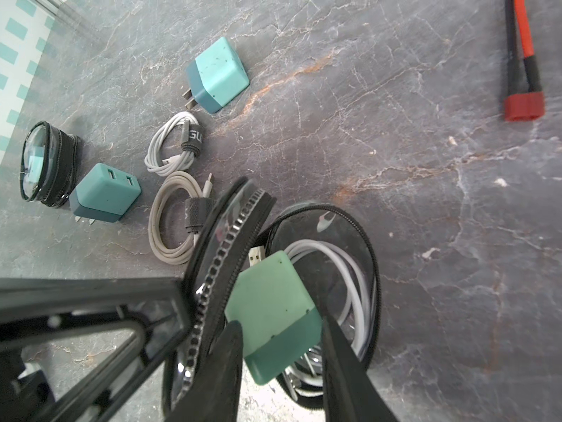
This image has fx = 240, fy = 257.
Which side of the image would the zipped pouch at column 48, row 164 move toward on its way to the open pouch at column 311, row 230, the left or the right?
Answer: right
fingertips past the zipped pouch at column 48, row 164 after moving the gripper 0.5 meters forward? Answer yes or no.
Answer: Yes.
Image-space vertical direction needed to move the open pouch at column 311, row 230 onto the zipped pouch at column 48, row 164: up or down?
Answer: up
